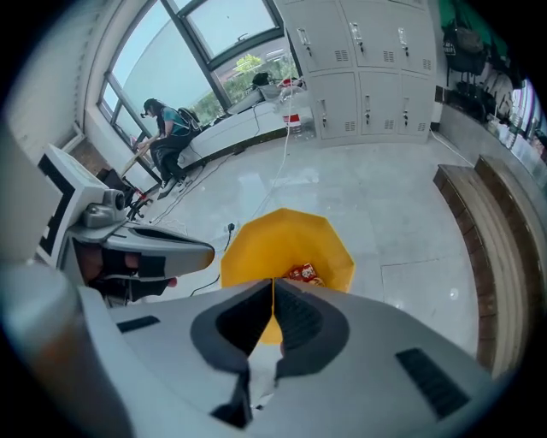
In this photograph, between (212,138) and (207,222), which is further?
(212,138)

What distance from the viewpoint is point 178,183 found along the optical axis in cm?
142.3

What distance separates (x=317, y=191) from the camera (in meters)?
0.646

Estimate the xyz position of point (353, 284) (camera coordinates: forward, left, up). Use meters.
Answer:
(0.358, -0.265, -0.222)

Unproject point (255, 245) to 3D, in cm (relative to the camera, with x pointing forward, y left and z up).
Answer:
(30.9, 4.2, -6.8)

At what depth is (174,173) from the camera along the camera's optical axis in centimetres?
131.4

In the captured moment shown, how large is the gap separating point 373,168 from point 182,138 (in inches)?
77.99

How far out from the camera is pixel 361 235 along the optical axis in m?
0.438

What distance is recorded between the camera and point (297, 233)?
0.308m

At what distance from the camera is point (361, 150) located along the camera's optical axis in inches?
28.70

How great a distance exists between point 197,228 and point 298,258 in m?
0.733

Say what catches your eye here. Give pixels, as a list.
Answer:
- person (162,129)
- wooden bench (487,230)

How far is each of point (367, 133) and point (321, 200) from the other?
2.207 feet

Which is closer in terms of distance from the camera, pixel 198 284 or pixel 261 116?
pixel 198 284

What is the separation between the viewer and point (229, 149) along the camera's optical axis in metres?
1.469

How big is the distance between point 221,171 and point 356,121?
1.255 meters

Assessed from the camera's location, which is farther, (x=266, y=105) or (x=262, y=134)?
(x=262, y=134)

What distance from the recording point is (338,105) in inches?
24.10
